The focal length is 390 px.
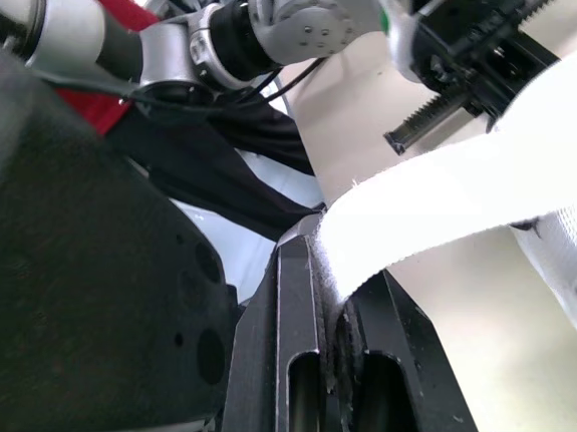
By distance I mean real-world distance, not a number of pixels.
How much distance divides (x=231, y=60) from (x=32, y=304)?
206mm

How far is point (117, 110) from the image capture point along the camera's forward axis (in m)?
0.614

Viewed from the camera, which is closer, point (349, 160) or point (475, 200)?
point (475, 200)

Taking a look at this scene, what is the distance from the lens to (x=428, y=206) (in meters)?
0.062

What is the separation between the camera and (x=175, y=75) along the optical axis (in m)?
0.289

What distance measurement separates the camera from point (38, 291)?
0.146 meters

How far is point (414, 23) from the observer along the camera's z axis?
181mm

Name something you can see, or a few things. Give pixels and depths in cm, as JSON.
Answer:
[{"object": "white strap", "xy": [449, 204], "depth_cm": 6.2}]

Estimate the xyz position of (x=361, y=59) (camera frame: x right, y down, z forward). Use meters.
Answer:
(0.058, -0.125, 0.315)

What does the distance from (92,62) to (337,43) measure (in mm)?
165

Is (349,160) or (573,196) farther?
(349,160)

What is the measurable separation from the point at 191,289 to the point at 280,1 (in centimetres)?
18.4

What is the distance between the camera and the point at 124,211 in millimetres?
201

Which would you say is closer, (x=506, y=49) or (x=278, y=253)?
(x=278, y=253)

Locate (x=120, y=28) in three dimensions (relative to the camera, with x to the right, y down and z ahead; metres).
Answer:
(-0.121, -0.135, 0.281)

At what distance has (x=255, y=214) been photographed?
39.69 inches

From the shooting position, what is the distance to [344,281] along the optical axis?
0.067m

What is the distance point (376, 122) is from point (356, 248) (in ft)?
0.745
